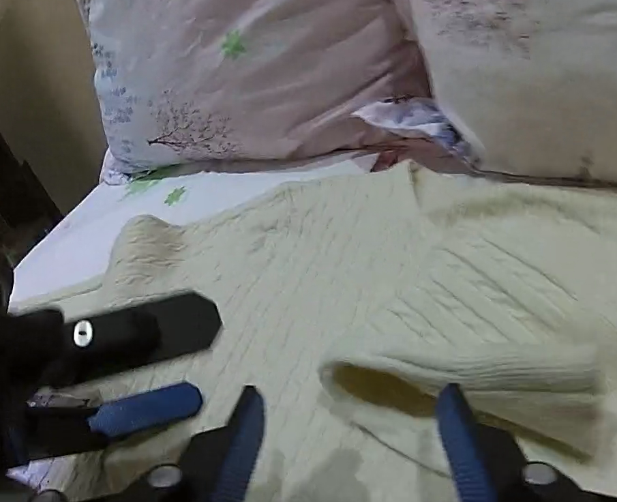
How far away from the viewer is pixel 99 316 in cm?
9.9

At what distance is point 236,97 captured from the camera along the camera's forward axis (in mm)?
321

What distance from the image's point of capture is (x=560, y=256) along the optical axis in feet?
0.62

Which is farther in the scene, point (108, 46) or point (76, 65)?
point (76, 65)

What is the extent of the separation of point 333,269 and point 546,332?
122 millimetres

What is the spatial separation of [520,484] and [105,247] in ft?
1.35

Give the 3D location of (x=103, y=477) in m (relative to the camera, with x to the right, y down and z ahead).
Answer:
(-0.115, 0.117, 0.183)

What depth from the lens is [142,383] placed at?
0.717ft

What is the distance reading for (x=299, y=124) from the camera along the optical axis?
325 mm

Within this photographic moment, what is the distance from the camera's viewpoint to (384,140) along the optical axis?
12.82 inches

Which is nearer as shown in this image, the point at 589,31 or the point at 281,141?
the point at 589,31

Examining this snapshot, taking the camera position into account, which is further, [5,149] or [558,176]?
[5,149]

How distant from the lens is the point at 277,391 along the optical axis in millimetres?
189

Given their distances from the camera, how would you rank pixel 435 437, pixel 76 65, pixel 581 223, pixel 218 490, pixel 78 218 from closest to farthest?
pixel 218 490, pixel 435 437, pixel 581 223, pixel 78 218, pixel 76 65

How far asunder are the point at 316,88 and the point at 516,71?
15.5 centimetres

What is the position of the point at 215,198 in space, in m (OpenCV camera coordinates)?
(-0.082, -0.048, 0.365)

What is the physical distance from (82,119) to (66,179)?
0.665 feet

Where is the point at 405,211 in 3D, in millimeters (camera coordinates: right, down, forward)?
(59, -25, 252)

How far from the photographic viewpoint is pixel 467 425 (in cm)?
9.0

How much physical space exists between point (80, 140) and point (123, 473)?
776 mm

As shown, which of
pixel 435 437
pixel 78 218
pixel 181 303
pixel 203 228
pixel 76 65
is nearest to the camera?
pixel 181 303

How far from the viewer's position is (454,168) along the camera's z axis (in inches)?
11.23

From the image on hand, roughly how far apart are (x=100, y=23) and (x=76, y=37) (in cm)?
30.2
